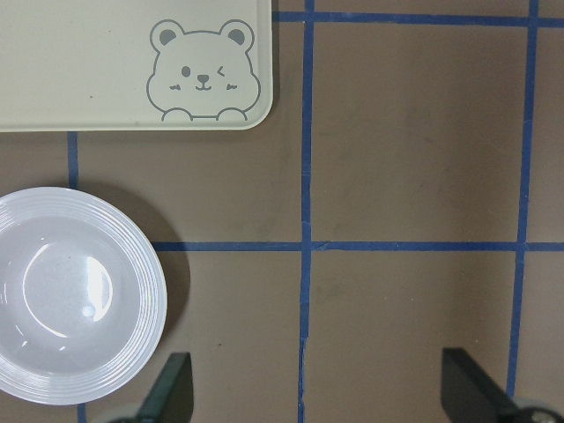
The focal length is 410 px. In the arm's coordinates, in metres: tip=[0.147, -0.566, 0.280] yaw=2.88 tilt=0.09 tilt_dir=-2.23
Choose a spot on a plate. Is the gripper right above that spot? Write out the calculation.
Plate: pixel (71, 295)
Going straight down, the gripper lands at: (287, 257)
Offset right in the picture ≈ -0.229 m
Offset up in the picture ≈ -0.034 m
Picture right, in the arm's axes = (cos(yaw), sin(yaw)) = (cos(2.88), sin(2.88)) = (-0.966, 0.259)
Picture up, in the arm's axes = (-sin(yaw), cos(yaw)) = (-0.259, -0.966)
Move = offset right × picture right + offset up × picture up = -0.229 × (-0.966, 0.259) + (-0.034) × (-0.259, -0.966) = (0.230, -0.026) m
New position = tip + move = (0.147, -0.566) + (0.230, -0.026) = (0.377, -0.592) m
Distance to move = √(0.230² + (-0.026)²) = 0.231 m
Lined up (within 0.02 m)? 0.231 ≥ 0.02, so no
